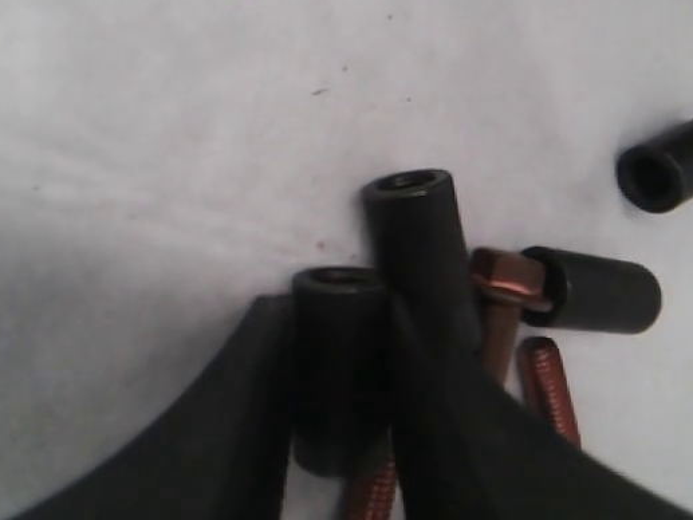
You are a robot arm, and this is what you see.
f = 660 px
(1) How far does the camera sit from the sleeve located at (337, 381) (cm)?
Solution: Maybe 10.5 cm.
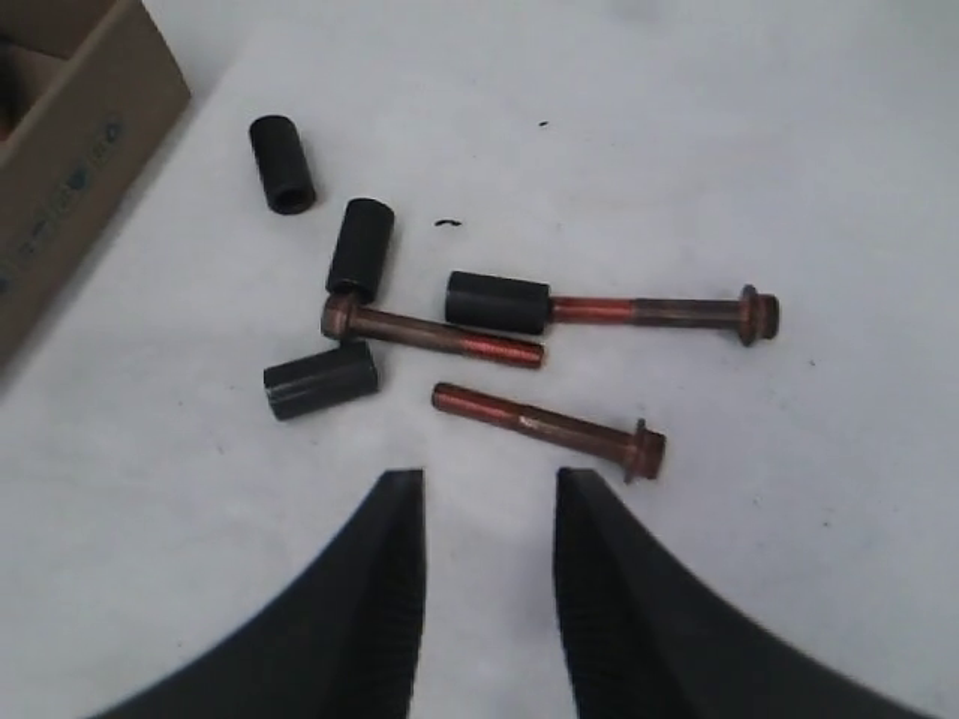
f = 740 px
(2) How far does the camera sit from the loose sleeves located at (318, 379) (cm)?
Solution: Maybe 23.0 cm.
